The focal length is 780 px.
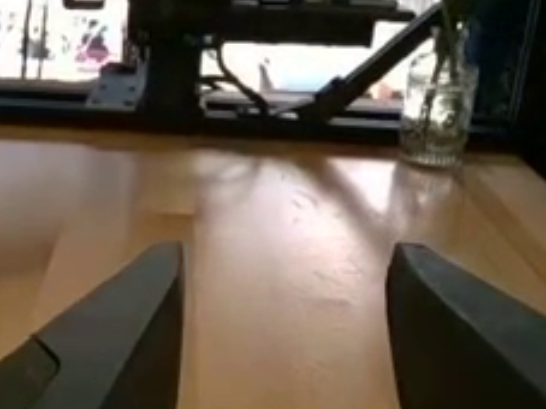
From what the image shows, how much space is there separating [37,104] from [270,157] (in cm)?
23.7

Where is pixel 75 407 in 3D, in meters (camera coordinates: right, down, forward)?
(-0.016, 0.016, 0.062)

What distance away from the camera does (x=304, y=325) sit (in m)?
0.467

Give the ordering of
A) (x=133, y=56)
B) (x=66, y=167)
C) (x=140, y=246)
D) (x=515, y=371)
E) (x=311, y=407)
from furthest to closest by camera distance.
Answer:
(x=133, y=56) → (x=66, y=167) → (x=140, y=246) → (x=311, y=407) → (x=515, y=371)

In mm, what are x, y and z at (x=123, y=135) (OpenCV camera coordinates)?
(-143, -66, 735)

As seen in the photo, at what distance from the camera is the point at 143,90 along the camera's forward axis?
79.1cm

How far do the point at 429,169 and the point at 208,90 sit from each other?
235 millimetres

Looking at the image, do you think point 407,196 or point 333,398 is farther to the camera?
point 407,196

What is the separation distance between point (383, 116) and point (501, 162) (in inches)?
4.89

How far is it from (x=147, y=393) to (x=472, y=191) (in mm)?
647

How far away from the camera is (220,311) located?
1.541 ft

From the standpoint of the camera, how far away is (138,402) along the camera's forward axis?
0.073 metres

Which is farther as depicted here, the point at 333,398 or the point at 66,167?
the point at 66,167

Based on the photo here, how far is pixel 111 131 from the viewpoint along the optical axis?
746 millimetres

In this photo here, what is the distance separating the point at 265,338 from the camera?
451 millimetres

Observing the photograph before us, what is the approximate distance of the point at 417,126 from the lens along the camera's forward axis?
0.740m

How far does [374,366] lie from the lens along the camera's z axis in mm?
437
